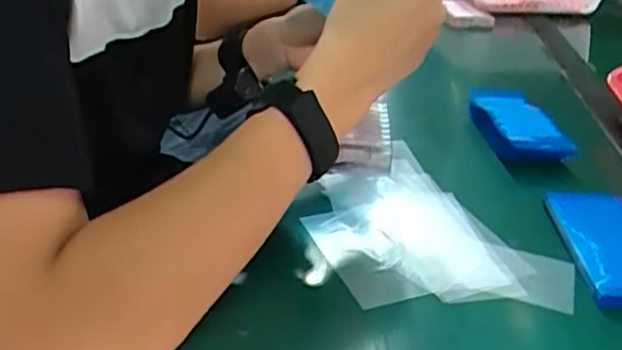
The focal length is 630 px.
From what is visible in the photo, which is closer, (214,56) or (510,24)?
(214,56)

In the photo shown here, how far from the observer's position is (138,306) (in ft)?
1.063

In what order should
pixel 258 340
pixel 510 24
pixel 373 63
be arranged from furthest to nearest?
1. pixel 510 24
2. pixel 373 63
3. pixel 258 340

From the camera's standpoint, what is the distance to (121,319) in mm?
322

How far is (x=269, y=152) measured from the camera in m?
0.358

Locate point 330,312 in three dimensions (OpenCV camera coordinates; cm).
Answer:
(1.1, 8.2, 37.6)

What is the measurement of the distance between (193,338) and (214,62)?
0.391 m

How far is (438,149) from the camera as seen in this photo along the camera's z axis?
1205 millimetres

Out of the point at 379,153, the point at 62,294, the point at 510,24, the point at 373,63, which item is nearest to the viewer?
the point at 62,294

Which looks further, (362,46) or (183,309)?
(362,46)

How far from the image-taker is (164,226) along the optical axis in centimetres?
31.3

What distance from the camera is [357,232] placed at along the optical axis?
0.455 m

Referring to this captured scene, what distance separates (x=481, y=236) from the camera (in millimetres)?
451

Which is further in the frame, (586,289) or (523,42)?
(523,42)

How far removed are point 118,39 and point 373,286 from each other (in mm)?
279

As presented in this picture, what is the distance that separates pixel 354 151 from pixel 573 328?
0.238 metres

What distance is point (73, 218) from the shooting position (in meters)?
0.328

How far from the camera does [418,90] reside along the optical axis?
105.3 centimetres

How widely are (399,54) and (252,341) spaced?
216 millimetres

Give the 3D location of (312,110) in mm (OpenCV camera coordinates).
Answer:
(1, -38, 372)

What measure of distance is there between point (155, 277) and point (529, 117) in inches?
17.09

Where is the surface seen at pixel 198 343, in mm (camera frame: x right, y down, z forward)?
(-62, 93, 346)

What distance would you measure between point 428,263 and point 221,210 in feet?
0.551
